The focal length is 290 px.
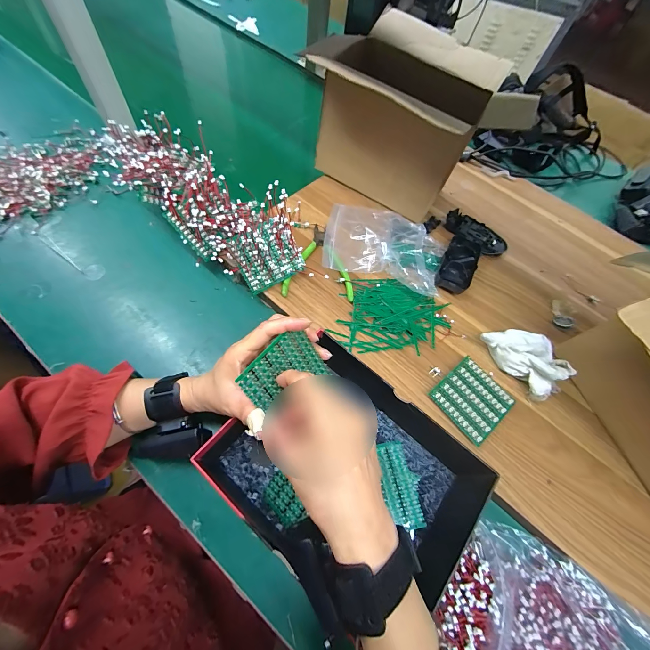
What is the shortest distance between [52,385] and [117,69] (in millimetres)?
973

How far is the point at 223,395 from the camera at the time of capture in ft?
0.916

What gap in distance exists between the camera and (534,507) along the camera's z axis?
1.114 ft

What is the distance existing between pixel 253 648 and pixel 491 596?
11.92 inches

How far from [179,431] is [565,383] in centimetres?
50.8

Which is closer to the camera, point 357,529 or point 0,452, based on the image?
point 357,529

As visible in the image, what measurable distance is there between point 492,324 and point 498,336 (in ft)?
0.136

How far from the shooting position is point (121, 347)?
1.305 ft

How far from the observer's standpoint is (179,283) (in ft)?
1.478

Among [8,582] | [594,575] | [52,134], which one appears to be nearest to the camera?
[8,582]

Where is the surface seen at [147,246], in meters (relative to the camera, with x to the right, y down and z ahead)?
(-0.287, -0.127, 0.474)

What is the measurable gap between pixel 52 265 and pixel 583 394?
2.583ft

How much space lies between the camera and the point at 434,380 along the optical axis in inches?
15.51

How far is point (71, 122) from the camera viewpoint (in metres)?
0.576

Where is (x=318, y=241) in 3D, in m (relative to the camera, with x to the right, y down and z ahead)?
(-0.010, -0.135, 0.476)

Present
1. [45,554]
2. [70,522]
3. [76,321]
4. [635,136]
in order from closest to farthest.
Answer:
[45,554], [70,522], [76,321], [635,136]

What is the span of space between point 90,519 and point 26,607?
96mm

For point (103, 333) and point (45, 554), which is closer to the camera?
point (45, 554)

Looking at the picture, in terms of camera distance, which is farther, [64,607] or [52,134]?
[52,134]

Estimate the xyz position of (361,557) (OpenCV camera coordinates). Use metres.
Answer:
(0.023, 0.145, 0.183)

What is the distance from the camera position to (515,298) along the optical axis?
47.8 cm

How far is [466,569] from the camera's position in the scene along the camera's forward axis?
1.020 feet

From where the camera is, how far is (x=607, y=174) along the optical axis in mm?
742
